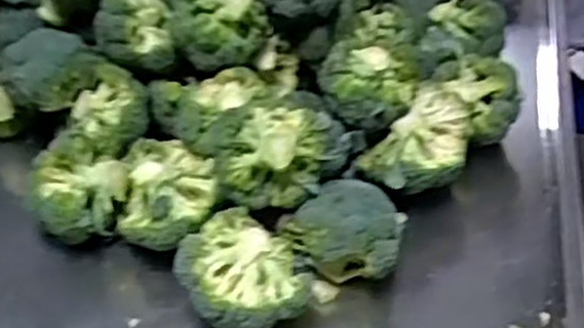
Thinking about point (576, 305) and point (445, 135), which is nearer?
point (576, 305)

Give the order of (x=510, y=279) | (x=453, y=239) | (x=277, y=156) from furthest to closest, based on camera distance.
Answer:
(x=453, y=239) > (x=510, y=279) > (x=277, y=156)

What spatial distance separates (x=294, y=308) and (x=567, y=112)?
48.2 cm

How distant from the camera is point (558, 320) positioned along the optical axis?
776 mm

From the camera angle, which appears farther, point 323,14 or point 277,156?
point 323,14

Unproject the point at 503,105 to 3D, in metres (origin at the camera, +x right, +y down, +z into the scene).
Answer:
(0.252, -0.071, 0.915)

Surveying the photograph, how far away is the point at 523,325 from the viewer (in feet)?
2.526

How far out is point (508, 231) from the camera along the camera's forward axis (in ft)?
2.921

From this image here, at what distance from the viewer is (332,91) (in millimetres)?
880

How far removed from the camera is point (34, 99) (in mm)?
861

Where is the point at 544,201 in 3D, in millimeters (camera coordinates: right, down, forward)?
(298, 44, 912)

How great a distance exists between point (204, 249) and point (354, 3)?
1.347 ft

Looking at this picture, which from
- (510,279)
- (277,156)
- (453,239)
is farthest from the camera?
(453,239)

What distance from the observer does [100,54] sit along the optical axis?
0.895 m

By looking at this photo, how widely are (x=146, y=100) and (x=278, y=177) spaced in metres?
0.242

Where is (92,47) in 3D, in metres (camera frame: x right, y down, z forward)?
(-0.245, -0.143, 0.899)

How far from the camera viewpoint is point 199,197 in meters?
0.821

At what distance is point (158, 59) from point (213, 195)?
0.198 meters

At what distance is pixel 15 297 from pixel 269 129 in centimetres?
32.2

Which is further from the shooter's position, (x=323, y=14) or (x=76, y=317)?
(x=323, y=14)

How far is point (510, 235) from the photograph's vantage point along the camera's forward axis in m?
0.883

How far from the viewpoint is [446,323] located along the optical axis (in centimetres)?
77.5

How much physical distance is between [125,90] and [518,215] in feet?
1.628
